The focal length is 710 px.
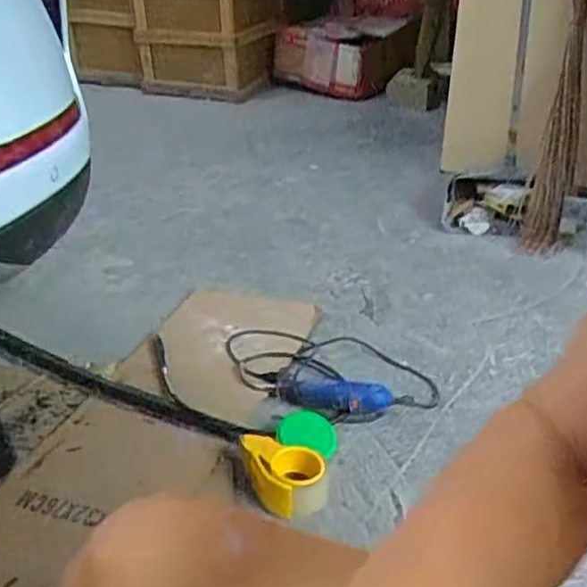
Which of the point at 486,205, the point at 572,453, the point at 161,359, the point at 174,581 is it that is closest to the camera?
the point at 572,453

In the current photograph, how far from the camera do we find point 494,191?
1855 mm

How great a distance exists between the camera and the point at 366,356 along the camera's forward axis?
1.352 m

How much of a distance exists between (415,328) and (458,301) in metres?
0.147

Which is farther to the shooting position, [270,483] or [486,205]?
[486,205]

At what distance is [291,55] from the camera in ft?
8.934

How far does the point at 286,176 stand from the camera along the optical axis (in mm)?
2188

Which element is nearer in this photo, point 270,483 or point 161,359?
point 270,483

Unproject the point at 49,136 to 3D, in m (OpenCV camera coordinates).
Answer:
(-0.308, -0.199, 0.883)

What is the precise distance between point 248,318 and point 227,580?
111.5 centimetres

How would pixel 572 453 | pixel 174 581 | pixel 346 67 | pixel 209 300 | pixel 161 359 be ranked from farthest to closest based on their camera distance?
pixel 346 67, pixel 209 300, pixel 161 359, pixel 174 581, pixel 572 453

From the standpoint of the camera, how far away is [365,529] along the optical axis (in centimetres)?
101.9

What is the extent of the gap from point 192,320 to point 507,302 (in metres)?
0.671

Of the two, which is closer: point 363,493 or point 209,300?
point 363,493

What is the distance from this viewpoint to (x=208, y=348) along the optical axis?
54.95 inches

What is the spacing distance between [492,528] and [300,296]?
4.165 ft

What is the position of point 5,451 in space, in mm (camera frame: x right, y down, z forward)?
(-478, 263, 1167)

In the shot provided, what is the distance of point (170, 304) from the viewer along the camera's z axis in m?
1.723

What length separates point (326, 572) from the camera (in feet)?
1.360

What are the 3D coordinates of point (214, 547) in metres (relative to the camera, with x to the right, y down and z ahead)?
(-0.046, 0.149, 0.415)

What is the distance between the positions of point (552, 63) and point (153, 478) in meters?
1.330

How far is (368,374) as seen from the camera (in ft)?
4.210

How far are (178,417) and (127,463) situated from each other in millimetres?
119
